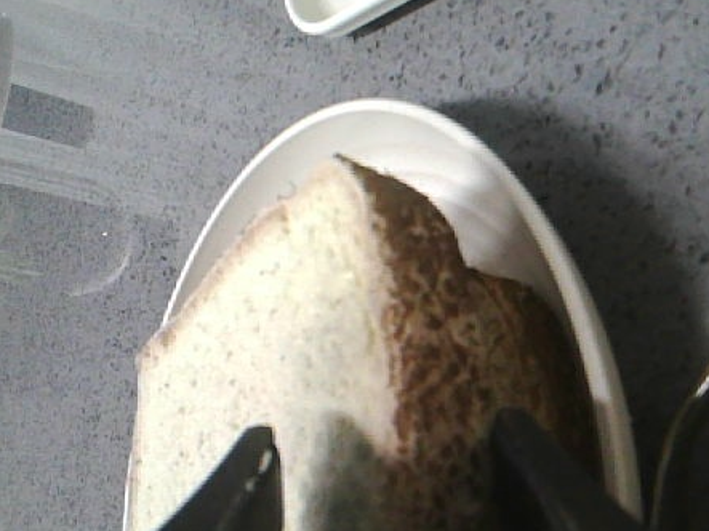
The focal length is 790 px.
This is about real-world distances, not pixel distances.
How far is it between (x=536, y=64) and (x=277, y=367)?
0.10m

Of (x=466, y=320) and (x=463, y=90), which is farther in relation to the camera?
(x=463, y=90)

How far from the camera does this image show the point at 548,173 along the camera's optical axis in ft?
0.57

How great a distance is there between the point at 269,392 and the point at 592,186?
0.08 metres

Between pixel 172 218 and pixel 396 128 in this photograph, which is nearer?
pixel 396 128

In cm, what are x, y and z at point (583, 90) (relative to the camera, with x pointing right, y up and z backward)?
(5.0, 3.8, -17.1)

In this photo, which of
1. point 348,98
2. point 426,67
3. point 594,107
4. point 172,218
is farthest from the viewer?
point 172,218

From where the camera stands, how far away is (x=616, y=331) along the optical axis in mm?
152

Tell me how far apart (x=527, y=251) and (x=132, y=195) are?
0.26 m

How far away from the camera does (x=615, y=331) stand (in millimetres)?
152

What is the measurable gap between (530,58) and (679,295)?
2.83 inches

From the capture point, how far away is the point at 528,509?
0.09m

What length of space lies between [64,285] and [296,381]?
0.33 m

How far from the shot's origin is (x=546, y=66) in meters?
0.18

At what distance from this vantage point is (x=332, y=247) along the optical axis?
13.3cm

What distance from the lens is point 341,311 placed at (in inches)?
4.95

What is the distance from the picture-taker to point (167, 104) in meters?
0.37

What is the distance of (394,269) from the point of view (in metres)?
0.12

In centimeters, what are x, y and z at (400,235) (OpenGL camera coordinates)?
(0.7, 0.5, -12.0)

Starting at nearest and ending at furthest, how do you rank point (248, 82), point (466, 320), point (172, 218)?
point (466, 320) → point (248, 82) → point (172, 218)

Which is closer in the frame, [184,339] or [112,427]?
[184,339]

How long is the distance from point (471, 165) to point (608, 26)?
0.148ft

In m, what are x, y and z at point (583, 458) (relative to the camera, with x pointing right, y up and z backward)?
(0.039, -0.033, -0.133)
